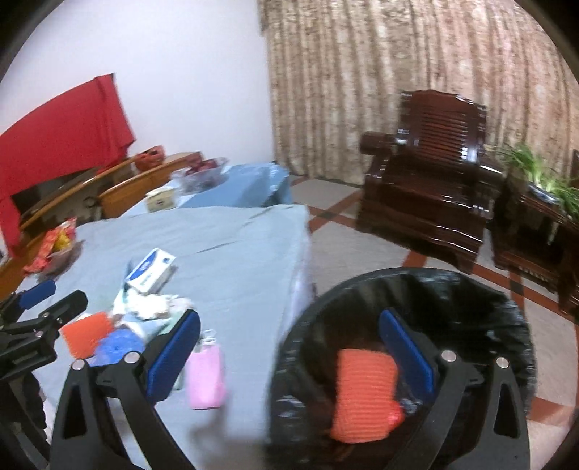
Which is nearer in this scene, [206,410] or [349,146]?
[206,410]

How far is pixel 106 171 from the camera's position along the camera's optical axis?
958mm

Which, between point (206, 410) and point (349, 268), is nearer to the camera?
point (206, 410)

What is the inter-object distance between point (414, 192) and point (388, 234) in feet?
1.176

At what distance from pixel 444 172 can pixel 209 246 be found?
1.612 m

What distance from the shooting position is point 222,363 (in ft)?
0.783

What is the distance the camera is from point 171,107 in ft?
4.803

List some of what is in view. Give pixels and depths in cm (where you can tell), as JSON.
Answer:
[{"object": "black-lined bin", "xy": [415, 290], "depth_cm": 30.0}, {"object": "orange mesh wad", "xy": [365, 391]}]

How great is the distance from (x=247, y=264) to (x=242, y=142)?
7.214 feet

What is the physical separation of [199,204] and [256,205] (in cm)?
24.3

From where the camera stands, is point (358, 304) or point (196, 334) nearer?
point (196, 334)

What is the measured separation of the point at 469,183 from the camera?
3.672 feet

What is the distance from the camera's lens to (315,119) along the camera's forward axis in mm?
2050

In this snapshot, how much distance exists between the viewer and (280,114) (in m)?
2.284

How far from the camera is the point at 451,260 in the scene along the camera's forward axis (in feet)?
3.421

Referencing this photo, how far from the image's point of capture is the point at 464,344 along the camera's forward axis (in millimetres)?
245

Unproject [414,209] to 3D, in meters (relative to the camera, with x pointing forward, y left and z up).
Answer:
(1.072, -0.684, 0.203)

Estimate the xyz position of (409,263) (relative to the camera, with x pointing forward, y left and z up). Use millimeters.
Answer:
(1096, -652, -89)
